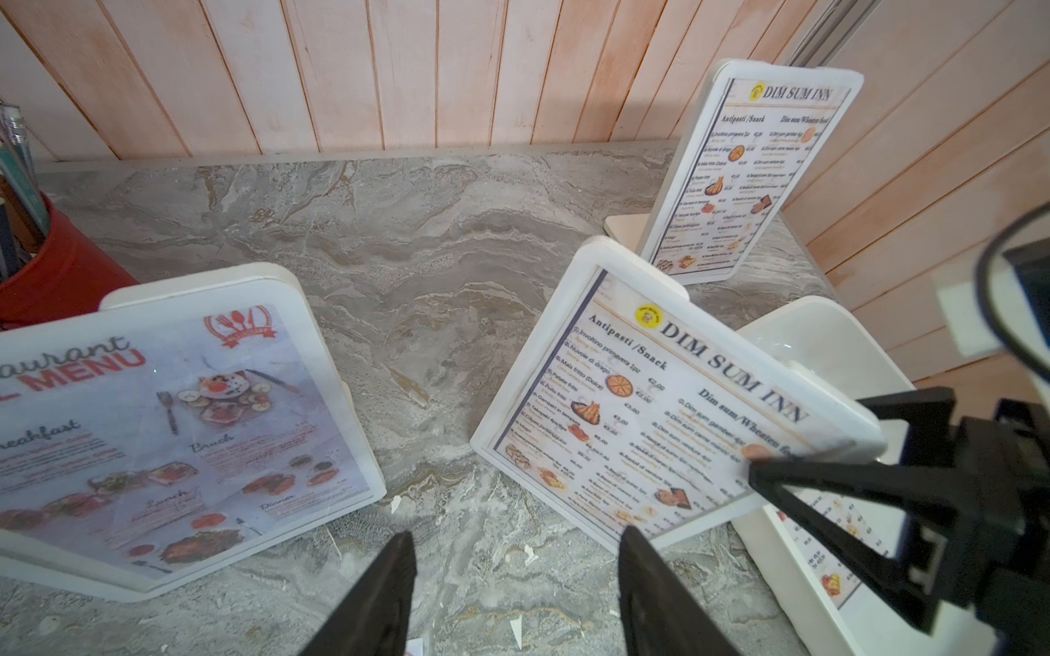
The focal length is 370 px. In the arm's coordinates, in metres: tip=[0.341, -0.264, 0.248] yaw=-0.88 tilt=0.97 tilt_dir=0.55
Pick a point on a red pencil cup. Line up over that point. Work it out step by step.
Red pencil cup: pixel (85, 271)
Spot straight below the gripper: (456, 545)
Gap right in the picture: about -0.260 m
Gap up in the picture: about 0.151 m
Picture right, in the arm's axes = (cos(yaw), sin(yaw)) = (cos(-0.88), sin(-0.88)) = (0.637, -0.771)
Picture up, in the arm's axes = (-sin(yaw), cos(yaw)) = (0.771, 0.637)
Move = gap right * picture right + gap up * picture up = -0.260 * (0.637, -0.771) + 0.151 * (0.771, 0.637) = (-0.049, 0.297) m
Goal = tip + move = (0.341, -0.264) + (-0.049, 0.297) = (0.292, 0.033) m
Distance to move = sqrt((-0.049)^2 + 0.297^2) = 0.301 m
Lined up to begin with (within 0.02 m)? 0.301 >= 0.02, so no
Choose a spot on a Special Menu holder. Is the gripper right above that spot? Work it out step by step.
Special Menu holder: pixel (767, 117)
Spot straight below the gripper: (456, 545)
Gap right in the picture: about 0.233 m
Gap up in the picture: about 0.306 m
Picture right, in the arm's axes = (cos(yaw), sin(yaw)) = (cos(-0.88), sin(-0.88)) = (0.637, -0.771)
Picture up, in the arm's axes = (-sin(yaw), cos(yaw)) = (0.771, 0.637)
Move = gap right * picture right + gap up * picture up = 0.233 * (0.637, -0.771) + 0.306 * (0.771, 0.637) = (0.384, 0.015) m
Goal = tip + move = (0.341, -0.264) + (0.384, 0.015) = (0.725, -0.249) m
Distance to move = sqrt(0.384^2 + 0.015^2) = 0.384 m
Lined up (within 0.02 m)? 0.384 >= 0.02, so no
